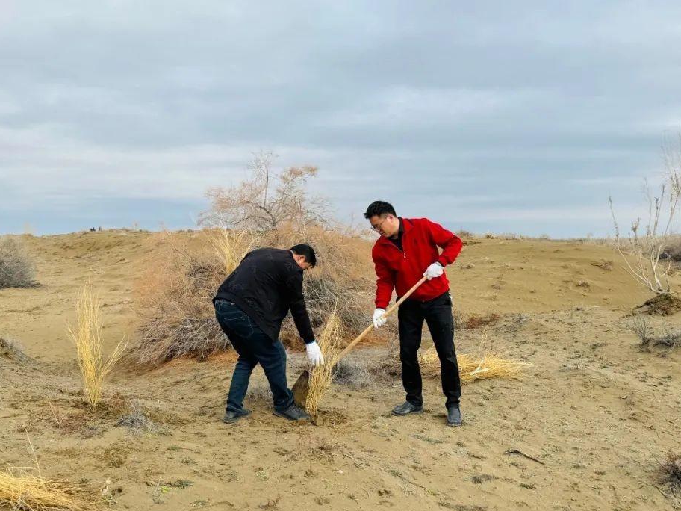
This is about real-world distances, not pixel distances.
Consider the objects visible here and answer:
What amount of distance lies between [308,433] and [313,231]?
4.65 metres

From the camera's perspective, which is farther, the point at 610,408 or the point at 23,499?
the point at 610,408

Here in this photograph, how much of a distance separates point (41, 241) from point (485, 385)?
27.0 m

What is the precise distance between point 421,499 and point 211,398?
2.73 meters

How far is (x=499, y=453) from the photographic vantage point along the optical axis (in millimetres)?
4123

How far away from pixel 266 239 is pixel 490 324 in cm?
397

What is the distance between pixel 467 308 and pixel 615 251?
6492 millimetres

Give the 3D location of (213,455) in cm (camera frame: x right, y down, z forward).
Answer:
(-80, 127, 366)

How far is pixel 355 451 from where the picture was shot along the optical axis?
3856mm

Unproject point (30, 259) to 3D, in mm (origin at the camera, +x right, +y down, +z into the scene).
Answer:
(-8716, 121, 16452)

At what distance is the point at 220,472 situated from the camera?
3360mm

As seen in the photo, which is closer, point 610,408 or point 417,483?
point 417,483

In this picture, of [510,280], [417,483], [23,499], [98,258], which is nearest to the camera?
[23,499]

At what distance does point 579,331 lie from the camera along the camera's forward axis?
8.10 meters

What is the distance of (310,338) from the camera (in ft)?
14.9

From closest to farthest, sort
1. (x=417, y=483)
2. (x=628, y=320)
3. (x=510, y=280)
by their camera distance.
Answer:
(x=417, y=483) < (x=628, y=320) < (x=510, y=280)

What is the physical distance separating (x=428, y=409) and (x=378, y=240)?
5.09ft

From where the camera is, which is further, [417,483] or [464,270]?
[464,270]

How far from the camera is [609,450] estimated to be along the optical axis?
4338 millimetres

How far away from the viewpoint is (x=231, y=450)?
3790 millimetres

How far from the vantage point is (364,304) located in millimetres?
8366

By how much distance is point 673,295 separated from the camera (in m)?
8.75

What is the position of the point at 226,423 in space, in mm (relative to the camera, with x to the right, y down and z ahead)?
(-878, 1302, 4465)
